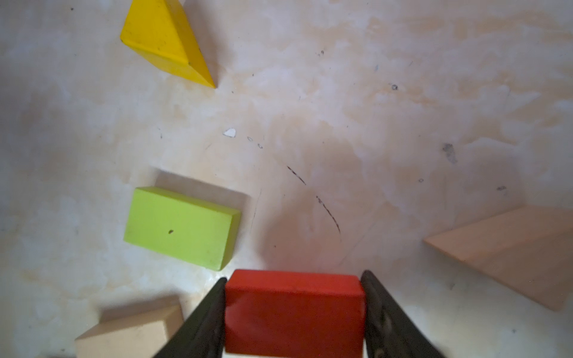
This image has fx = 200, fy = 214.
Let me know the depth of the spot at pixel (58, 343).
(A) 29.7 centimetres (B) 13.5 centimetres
(B)

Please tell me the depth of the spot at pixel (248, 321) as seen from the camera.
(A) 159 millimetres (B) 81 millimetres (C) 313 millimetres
(B)

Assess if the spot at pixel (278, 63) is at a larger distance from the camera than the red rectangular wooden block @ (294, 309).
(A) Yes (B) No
(A)

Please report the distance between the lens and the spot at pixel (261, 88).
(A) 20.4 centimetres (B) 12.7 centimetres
(B)

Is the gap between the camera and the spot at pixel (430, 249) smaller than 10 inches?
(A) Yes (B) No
(A)

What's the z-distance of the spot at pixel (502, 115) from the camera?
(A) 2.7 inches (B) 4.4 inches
(B)

